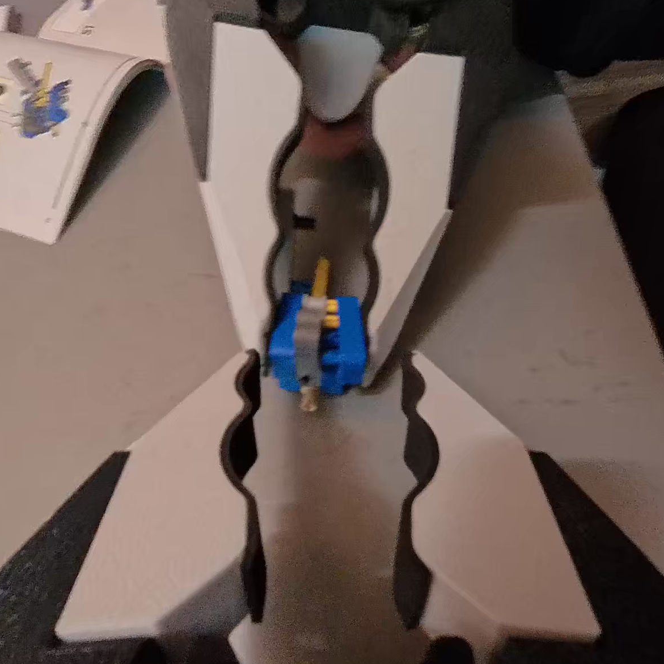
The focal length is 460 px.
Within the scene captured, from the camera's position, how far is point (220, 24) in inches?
5.61

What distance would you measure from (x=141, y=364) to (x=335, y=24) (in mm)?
138

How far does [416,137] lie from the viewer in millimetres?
148

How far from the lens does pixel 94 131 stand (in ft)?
0.803

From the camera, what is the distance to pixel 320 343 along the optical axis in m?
0.156

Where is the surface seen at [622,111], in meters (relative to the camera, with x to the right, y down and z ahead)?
(0.147, -0.106, 0.252)

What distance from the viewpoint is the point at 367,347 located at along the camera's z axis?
0.518 feet

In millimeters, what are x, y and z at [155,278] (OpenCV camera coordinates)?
(-80, -20, 215)

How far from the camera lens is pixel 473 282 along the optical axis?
0.194m

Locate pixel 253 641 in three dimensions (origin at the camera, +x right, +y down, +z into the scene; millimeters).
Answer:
(-25, 101, 132)

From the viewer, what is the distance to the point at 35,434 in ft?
0.591

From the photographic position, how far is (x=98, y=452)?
0.173 meters

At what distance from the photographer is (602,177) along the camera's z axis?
0.229 meters
